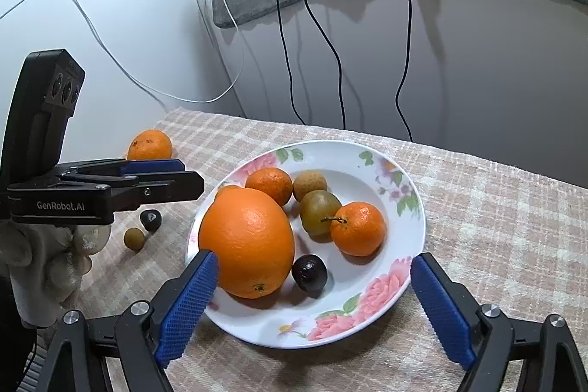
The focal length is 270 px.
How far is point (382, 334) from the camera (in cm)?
14.7
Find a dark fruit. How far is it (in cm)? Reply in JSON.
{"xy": [309, 273], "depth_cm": 16.3}
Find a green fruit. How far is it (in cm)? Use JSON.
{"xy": [320, 212], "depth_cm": 19.1}
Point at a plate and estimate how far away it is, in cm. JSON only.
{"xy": [415, 212], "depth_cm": 17.0}
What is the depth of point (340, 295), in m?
0.160
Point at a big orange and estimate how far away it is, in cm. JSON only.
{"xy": [248, 240], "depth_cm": 14.6}
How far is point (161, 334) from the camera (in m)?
0.060
